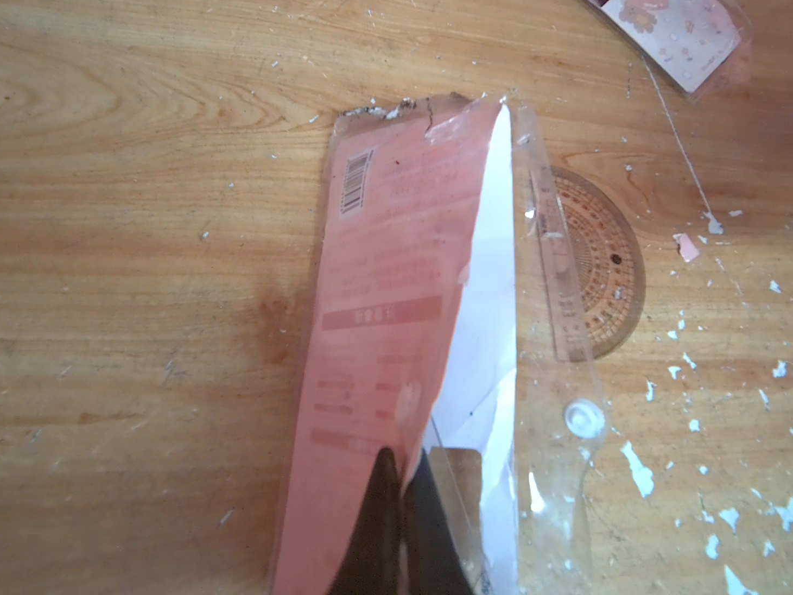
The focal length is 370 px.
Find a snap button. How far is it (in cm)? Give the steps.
Position in the image: (585, 420)
Edge pixels: (568, 405), (600, 434)
Size in pixels = sqrt((600 - 568)^2 + (434 - 405)^2) = 43 px
True size ≈ 1.8 cm
Distance = focal length * true size / size in pixels = 370 * 1.8 / 43 = 15.5 cm
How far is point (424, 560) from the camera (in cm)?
6.2
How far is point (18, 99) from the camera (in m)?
0.160
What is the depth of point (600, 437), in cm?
15.8
